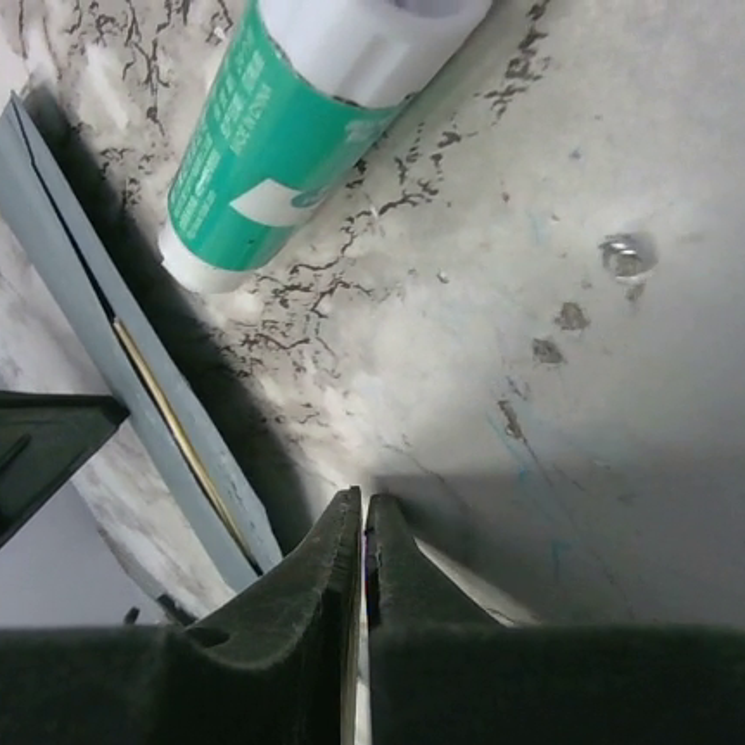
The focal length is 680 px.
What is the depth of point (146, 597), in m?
0.81
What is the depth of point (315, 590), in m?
0.09
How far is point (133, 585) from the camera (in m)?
0.84
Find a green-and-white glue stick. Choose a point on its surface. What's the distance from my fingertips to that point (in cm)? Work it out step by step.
Where the fingertips would meet: pixel (367, 508), depth ≈ 14.9 cm
Green-and-white glue stick: pixel (317, 73), depth ≈ 6.4 cm
Ahead = object depth - fingertip depth = 6.4 - 14.9 = -8.5 cm
Right of the fingertips ≈ -0.1 cm
Down from the fingertips ≈ -5.2 cm
Distance = sqrt(ahead^2 + right^2 + down^2) = sqrt((-8.5)^2 + (-0.1)^2 + (-5.2)^2) = 10.0 cm
